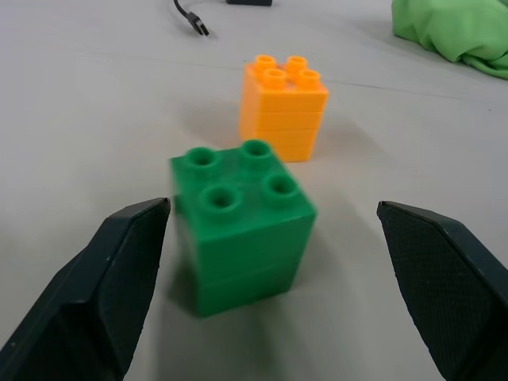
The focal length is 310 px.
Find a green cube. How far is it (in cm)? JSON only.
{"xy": [242, 225], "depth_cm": 8.0}
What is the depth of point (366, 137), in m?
0.192
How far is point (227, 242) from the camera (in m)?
0.079
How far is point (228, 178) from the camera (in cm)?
9.3
